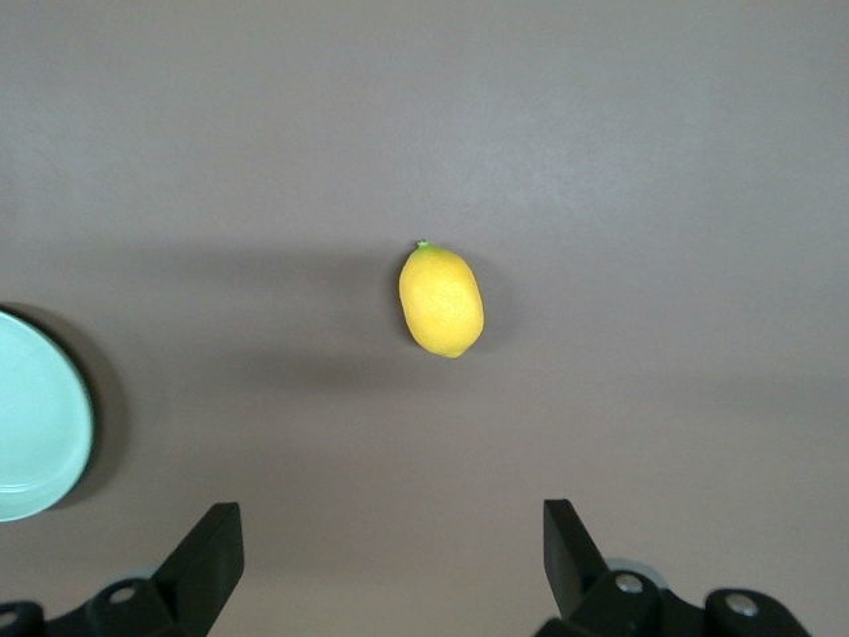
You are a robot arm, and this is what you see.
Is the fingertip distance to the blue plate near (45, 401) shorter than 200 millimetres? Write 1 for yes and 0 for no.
0
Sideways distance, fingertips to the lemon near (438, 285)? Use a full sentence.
Seen from the wrist camera, the lemon near (438, 285) is offset from the fingertips by 21 millimetres to the right.
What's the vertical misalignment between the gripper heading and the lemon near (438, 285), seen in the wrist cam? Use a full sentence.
The vertical component of the lemon near (438, 285)'s offset from the gripper axis, in the wrist image, is 60 millimetres up.
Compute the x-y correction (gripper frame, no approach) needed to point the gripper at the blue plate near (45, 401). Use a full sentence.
In the end effector's frame, pointing the fingers straight at the blue plate near (45, 401) calls for a shift of 319 millimetres to the left and 43 millimetres down.
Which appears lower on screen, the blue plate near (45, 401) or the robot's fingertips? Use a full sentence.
The robot's fingertips are lower in the photo.
